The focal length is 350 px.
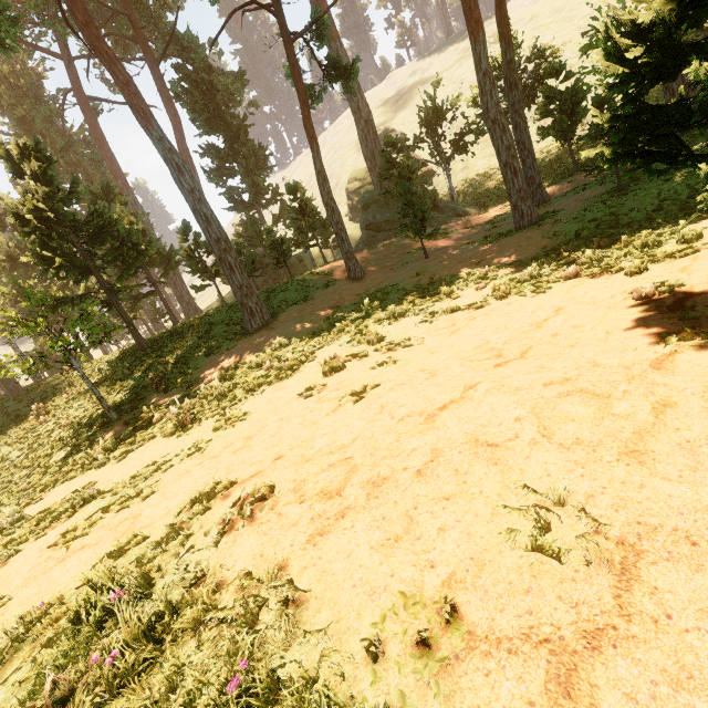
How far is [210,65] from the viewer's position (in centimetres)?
3325

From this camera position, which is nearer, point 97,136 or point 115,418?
point 115,418

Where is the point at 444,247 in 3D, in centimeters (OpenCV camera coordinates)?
(469, -555, 1841)

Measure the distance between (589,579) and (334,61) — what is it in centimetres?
2068

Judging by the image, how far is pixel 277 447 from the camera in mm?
5824

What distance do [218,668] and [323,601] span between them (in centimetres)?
82

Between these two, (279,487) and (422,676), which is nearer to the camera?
(422,676)

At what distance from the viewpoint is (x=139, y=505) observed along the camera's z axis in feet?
20.1

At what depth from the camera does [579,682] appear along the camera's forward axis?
1914 mm

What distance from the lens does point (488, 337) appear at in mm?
7941

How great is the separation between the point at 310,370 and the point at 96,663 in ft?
23.9

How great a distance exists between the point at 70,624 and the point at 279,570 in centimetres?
252

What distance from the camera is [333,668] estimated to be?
2203mm

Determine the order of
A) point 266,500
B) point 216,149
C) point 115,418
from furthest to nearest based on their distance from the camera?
point 216,149 → point 115,418 → point 266,500

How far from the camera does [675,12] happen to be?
3961 mm

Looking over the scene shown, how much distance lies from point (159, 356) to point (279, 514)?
53.1 feet

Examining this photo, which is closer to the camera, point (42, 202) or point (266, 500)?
point (266, 500)

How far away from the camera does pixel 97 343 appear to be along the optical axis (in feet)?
43.4

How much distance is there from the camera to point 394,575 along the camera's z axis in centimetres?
275

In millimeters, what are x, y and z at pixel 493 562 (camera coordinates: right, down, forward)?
(1045, 1557, 2643)

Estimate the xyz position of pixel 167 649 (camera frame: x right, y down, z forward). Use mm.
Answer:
(-1469, 2331, 2789)

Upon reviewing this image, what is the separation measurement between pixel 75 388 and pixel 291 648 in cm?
2356

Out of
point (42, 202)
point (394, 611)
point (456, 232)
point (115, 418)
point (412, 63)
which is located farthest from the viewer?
point (412, 63)
